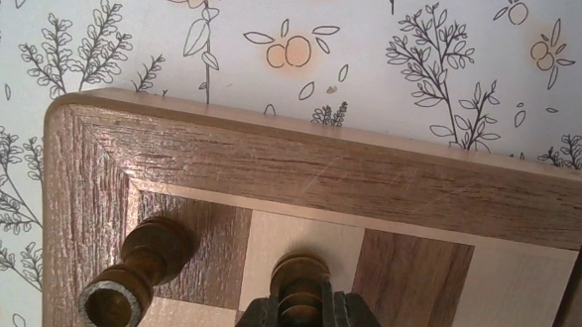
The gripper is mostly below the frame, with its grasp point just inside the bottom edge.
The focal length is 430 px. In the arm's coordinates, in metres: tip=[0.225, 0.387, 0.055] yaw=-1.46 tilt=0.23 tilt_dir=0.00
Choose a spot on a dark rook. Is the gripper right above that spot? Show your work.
Dark rook: at (137, 273)
Where the gripper would land: (305, 240)
Gap right in the image ≈ -0.037 m
Gap up in the image ≈ 0.013 m, ignoring height (the point only appears below the landing spot because of the viewpoint)
Image right, in the arm's axes = (cos(yaw), sin(yaw)) = (cos(-1.46), sin(-1.46)) = (0.111, -0.994)
Image up, in the arm's axes = (-sin(yaw), cos(yaw)) = (0.994, 0.111)
Move = gap right * image right + gap up * image up = -0.037 * (0.111, -0.994) + 0.013 * (0.994, 0.111) = (0.009, 0.038) m
New position = tip + move = (0.225, 0.387) + (0.009, 0.038) = (0.234, 0.425) m
Length of the move = sqrt(0.009^2 + 0.038^2) = 0.039 m
Lined up (within 0.02 m)? 0.039 >= 0.02, so no
